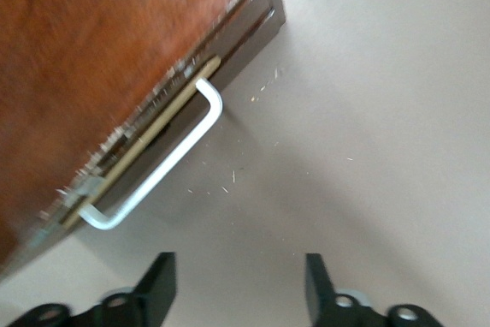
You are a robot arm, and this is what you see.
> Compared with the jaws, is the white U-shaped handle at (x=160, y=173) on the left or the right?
Left
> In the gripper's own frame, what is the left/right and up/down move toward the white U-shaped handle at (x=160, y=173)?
7.4 cm to the left; 3.0 cm up
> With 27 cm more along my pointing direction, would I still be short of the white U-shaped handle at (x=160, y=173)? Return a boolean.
False
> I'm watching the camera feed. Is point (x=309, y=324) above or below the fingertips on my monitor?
Below
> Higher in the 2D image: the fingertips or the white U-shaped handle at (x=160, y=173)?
The white U-shaped handle at (x=160, y=173)
